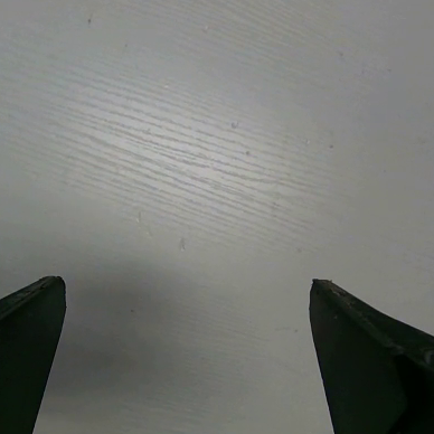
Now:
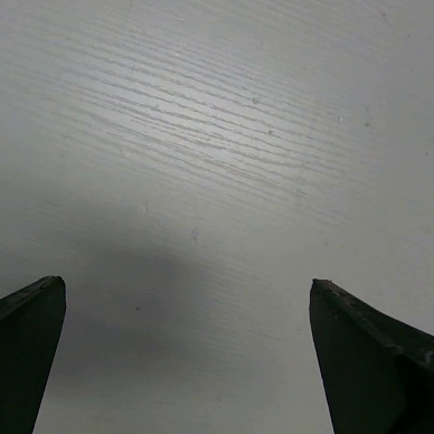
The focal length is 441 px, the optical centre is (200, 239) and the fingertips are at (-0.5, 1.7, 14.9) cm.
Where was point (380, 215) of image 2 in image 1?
[346, 225]
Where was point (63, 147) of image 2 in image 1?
[66, 165]
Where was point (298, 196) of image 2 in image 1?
[273, 208]
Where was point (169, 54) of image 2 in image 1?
[159, 86]
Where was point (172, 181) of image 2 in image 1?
[162, 195]
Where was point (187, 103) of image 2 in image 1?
[175, 127]
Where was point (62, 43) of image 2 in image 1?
[65, 76]
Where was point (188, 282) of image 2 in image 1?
[175, 287]
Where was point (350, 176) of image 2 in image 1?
[318, 191]
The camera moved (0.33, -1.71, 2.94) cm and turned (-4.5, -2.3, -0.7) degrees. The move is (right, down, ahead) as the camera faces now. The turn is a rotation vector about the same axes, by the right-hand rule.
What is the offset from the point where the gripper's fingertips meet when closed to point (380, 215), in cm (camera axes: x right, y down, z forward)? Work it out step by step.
Match in image 1: (346, 225)
Lens distortion: small
Without the rotation = (346, 225) rotated by (4.5, 2.3, 0.7) degrees = (367, 192)
Parallax in y = 192 - 215 = -23 px
Pixels from centre = 192 - 239 = -47 px
Depth = (focal length × move down - pixels from centre × move ahead) / parallax = (441 × (-1.71) - (-47) × 2.94) / (-23) = (-754.11 - (-138.18)) / (-23) = -615.93 / (-23) = 26.8 cm
Right of the camera = (x - centre x) × depth / focal length = (380 - 200) × 26.8 / 441 = 10.9 cm
Down from the camera = (y - centre y) × depth / focal length = (215 - 239) × 26.8 / 441 = -1.5 cm
Offset = (right, down, depth) - fingertips = (10.9, -1.5, 26.8) - (-0.5, 1.7, 14.9) = (11.4, -3.2, 11.9) cm
Between the fingers? no
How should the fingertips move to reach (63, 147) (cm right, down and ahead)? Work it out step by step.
Match in image 1: (66, 165)
Lens distortion: small
Without the rotation = (66, 165) rotated by (4.5, 2.3, 0.7) degrees = (84, 128)
Parallax in x = 84 - 63 = 21 px
Pixels from centre = 84 - 200 = -116 px
Depth = (focal length × move right - pixels from centre × move ahead) / parallax = (441 × 0.33 - (-116) × 2.94) / 21 = (145.53 - (-341.04)) / 21 = 486.57 / 21 = 23.2 cm
Right of the camera = (x - centre x) × depth / focal length = (63 - 200) × 23.2 / 441 = -7.2 cm
Down from the camera = (y - centre y) × depth / focal length = (147 - 239) × 23.2 / 441 = -4.8 cm
Offset = (right, down, depth) - fingertips = (-7.2, -4.8, 23.2) - (-0.5, 1.7, 14.9) = (-6.7, -6.5, 8.3) cm
Between the fingers? no
